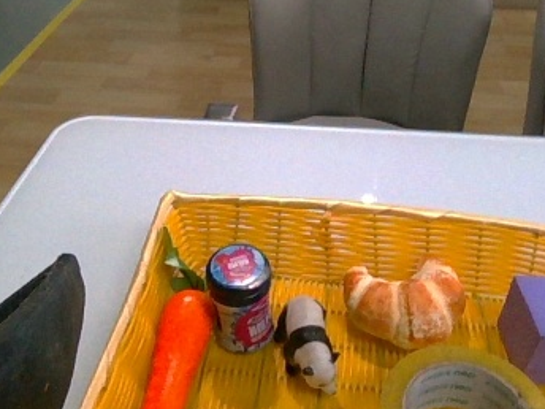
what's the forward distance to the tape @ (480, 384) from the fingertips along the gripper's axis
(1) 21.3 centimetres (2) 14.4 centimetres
(1) 21.3 centimetres
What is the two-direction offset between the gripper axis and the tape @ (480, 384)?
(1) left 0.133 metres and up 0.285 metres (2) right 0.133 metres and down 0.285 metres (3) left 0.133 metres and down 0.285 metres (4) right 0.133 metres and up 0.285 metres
(2) right 0.133 metres and down 0.285 metres
